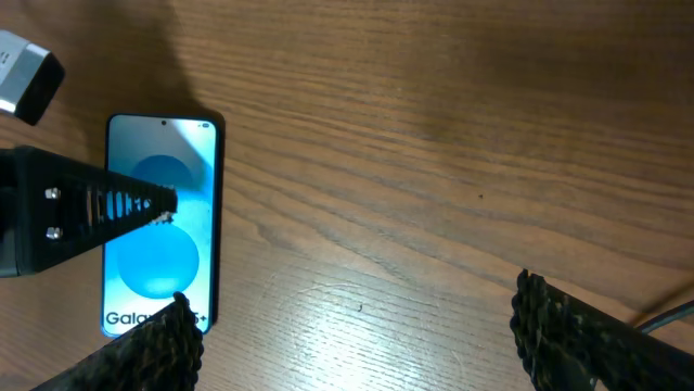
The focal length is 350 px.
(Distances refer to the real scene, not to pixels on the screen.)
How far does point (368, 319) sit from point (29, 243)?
190 millimetres

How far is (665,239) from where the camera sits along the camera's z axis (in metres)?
0.182

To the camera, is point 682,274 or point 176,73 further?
point 176,73

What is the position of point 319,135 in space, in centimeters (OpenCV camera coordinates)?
(-1.6, -3.9, 23.5)

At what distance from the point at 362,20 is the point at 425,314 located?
0.190 m

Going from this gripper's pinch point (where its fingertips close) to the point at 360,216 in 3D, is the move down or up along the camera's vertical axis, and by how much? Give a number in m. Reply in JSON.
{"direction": "up", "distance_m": 0.020}

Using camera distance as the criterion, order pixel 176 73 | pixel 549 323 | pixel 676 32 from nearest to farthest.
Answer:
pixel 549 323 < pixel 676 32 < pixel 176 73

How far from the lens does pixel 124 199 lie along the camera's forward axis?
8.46 inches

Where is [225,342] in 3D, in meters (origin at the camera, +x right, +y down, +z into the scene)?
(-0.088, 0.110, 0.259)

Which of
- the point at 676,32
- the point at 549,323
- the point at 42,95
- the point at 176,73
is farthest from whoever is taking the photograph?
the point at 176,73

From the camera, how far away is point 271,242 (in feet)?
0.809

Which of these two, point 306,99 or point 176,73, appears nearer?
point 306,99

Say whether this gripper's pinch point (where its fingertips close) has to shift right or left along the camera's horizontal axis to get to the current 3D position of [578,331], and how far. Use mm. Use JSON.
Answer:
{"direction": "right", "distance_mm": 47}

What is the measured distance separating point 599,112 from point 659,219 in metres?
0.064

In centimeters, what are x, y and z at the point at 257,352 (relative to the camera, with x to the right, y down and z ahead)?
(-6.2, 11.4, 25.2)

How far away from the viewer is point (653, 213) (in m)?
0.183

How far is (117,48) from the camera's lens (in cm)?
28.2

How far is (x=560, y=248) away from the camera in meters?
0.196

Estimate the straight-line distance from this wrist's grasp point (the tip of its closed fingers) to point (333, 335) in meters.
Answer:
0.153

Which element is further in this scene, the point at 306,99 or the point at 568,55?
the point at 306,99

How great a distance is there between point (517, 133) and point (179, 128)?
0.726 ft

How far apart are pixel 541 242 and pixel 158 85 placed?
0.289 m

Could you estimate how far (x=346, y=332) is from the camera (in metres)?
0.232

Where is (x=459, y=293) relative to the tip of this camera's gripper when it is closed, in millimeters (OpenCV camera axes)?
(70, 25, 117)

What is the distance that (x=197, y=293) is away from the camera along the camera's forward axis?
0.253 meters

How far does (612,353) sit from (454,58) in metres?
0.185

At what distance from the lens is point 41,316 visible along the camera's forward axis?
31.3 cm
